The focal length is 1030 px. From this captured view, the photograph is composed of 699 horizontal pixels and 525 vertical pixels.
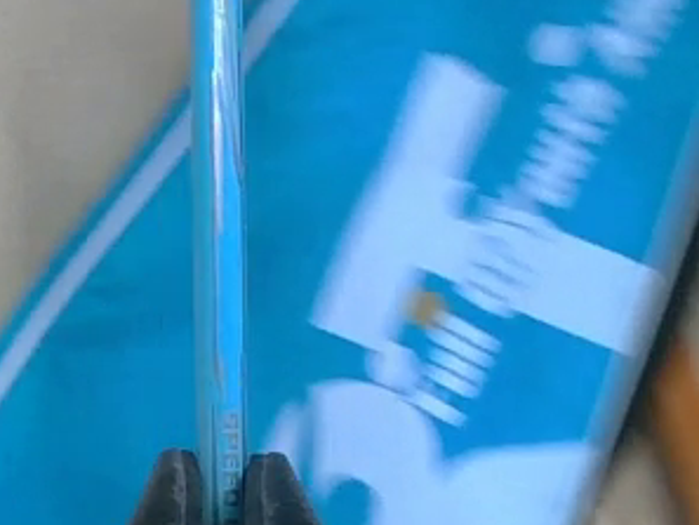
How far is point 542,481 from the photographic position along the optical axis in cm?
32.0

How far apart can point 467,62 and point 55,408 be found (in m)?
0.15

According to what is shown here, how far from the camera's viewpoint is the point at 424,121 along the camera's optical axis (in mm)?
293

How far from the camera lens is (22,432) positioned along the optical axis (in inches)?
9.60

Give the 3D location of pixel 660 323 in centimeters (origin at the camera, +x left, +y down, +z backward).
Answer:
(-9.8, 2.0, -33.7)

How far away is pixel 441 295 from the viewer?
30.3cm

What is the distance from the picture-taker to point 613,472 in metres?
0.34

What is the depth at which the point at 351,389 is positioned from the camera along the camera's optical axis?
292mm

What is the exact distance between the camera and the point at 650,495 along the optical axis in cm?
37.7

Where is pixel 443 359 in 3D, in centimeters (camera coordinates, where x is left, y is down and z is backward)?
(-2.7, 2.9, -30.5)

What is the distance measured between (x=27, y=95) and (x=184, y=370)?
0.272ft

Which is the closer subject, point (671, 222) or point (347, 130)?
point (347, 130)

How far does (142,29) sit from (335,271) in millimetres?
85

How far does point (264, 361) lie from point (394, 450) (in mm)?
50

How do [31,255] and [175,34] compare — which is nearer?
[31,255]

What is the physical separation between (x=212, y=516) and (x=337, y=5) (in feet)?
0.64

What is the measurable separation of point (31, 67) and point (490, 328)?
0.15m

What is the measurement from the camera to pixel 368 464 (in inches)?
11.66

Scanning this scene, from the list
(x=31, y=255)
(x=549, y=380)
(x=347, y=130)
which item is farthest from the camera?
(x=549, y=380)

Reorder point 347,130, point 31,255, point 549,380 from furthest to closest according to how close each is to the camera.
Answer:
point 549,380
point 347,130
point 31,255

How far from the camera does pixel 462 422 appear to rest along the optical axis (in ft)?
1.01

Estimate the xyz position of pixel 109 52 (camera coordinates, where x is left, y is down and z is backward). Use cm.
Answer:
(6.5, -5.6, -27.8)
